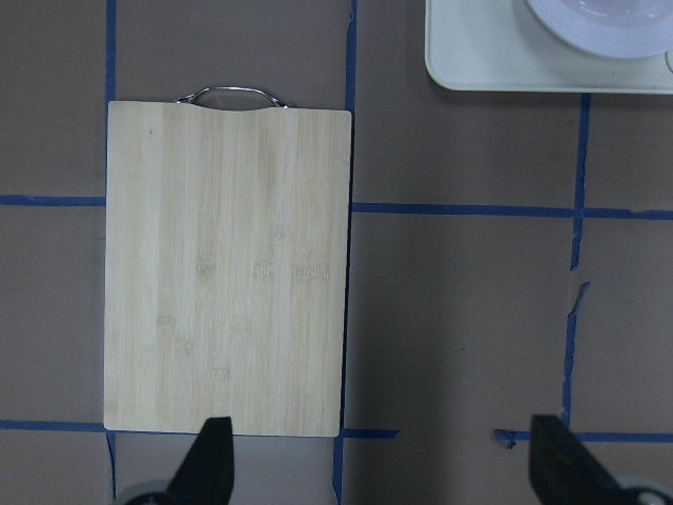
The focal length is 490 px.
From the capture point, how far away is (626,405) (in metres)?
0.51

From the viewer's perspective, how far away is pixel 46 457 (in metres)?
0.51

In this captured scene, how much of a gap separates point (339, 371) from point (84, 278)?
27.8 centimetres

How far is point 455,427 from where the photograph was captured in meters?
0.51

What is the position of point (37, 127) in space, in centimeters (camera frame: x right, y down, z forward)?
(-30.6, -12.5, 48.8)

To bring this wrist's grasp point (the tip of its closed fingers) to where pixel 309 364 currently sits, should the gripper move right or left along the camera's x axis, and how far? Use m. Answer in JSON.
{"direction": "left", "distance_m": 0.044}

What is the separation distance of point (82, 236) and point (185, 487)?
452mm

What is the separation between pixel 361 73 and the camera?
489 mm

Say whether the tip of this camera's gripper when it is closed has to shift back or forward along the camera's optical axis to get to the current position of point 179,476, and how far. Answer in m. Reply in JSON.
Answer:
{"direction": "back", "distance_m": 0.047}

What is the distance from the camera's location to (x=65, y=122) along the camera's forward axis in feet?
1.60

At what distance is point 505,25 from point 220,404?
481mm

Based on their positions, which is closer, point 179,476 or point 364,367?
point 179,476

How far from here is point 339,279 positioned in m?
0.50

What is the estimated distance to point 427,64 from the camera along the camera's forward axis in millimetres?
485

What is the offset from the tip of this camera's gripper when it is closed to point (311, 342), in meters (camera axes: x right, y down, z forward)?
(-0.042, 0.035, 0.340)

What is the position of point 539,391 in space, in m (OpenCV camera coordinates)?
(0.209, 0.148, 0.512)

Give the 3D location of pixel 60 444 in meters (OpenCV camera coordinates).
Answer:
(-0.295, 0.203, 0.510)

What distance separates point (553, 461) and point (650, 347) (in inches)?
18.37

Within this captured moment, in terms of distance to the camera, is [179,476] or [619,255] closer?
[179,476]

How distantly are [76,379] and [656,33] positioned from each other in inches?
27.21

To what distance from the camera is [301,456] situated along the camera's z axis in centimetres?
51.4

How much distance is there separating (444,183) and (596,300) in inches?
7.86

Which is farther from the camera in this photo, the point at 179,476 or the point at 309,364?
the point at 309,364

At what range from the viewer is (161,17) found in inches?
19.02

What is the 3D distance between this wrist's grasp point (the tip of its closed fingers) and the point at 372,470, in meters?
0.40
